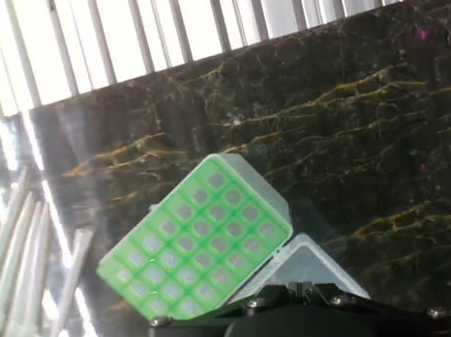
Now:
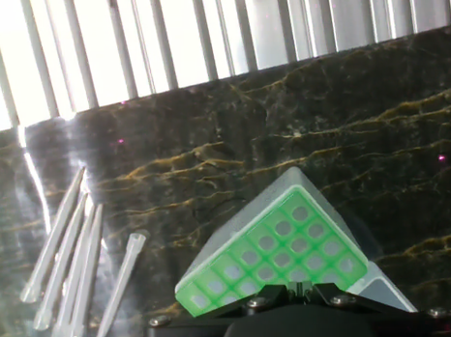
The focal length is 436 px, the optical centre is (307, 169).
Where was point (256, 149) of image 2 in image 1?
[197, 138]
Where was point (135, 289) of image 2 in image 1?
[85, 286]
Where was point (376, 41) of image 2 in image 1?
[308, 27]
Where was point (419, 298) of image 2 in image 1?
[372, 282]
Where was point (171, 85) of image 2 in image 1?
[111, 80]
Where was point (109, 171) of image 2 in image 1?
[54, 168]
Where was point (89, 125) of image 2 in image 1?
[33, 123]
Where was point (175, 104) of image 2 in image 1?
[115, 99]
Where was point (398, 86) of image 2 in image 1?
[332, 69]
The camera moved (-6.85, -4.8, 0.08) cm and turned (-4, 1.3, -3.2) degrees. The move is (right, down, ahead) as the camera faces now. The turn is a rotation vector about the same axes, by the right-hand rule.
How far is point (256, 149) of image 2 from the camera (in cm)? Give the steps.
Same point in image 1: (197, 138)
Lens distortion: small
Corrected for the turn = (197, 138) rotated by (4, -1.3, 3.2) degrees = (188, 100)
Parallax in x = 188 - 256 = -68 px
Pixels from centre = 188 - 307 = -119 px
Depth = (focal length * move right - pixels from centre * move ahead) / parallax = (436 * (-6.85) - (-119) * 0.08) / (-68) = (-2986.6 - (-9.52)) / (-68) = -2977.08 / (-68) = 43.8 cm
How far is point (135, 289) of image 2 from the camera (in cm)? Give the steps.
Same point in image 1: (85, 286)
Lens distortion: small
Corrected for the turn = (85, 286) rotated by (4, -1.3, 3.2) degrees = (71, 242)
Parallax in x = 71 - 135 = -64 px
Pixels from centre = 71 - 307 = -236 px
Depth = (focal length * move right - pixels from centre * move ahead) / parallax = (436 * (-6.85) - (-236) * 0.08) / (-64) = (-2986.6 - (-18.88)) / (-64) = -2967.72 / (-64) = 46.4 cm
